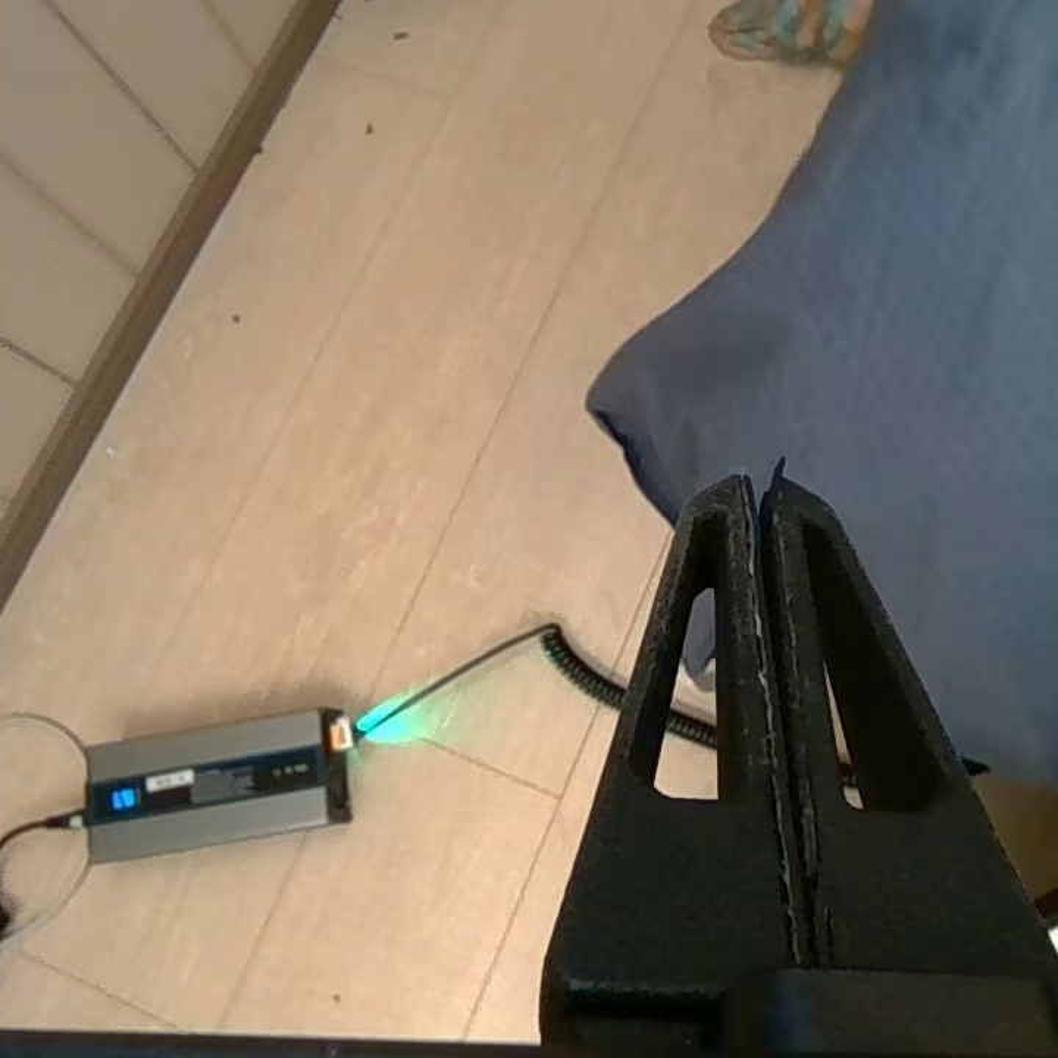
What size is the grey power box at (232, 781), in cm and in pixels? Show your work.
True span ≈ 29.0 cm
Edge pixels: (85, 806), (346, 763)
Span in the image = sqrt((346 - 85)^2 + (806 - 763)^2) = 265 px
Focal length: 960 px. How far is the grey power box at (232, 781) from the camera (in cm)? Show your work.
Depth = focal length * true span / span in the image = 960 * 29.0 / 265 = 105.1 cm
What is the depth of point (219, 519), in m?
1.205
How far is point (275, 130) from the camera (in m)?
1.388
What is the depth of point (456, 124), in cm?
133.9
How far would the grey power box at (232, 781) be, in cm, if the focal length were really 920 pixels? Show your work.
Depth = focal length * true span / span in the image = 920 * 29.0 / 265 = 100.7 cm
